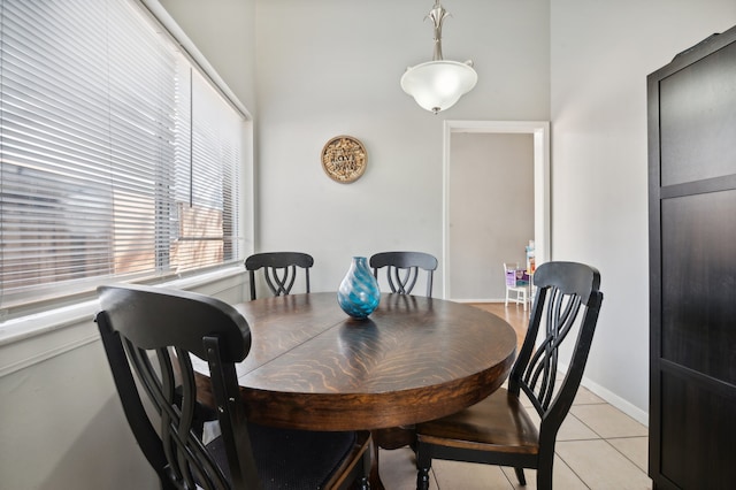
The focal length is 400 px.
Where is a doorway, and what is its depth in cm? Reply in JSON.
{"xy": [538, 185], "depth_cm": 350.9}
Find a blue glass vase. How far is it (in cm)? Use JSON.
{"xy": [359, 290], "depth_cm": 176.5}
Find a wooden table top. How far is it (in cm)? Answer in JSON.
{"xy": [368, 361], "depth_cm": 131.1}
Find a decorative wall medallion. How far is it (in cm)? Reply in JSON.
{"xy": [344, 159], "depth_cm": 339.7}
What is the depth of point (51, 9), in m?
1.459
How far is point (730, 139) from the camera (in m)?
1.543
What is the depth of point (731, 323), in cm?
152.3
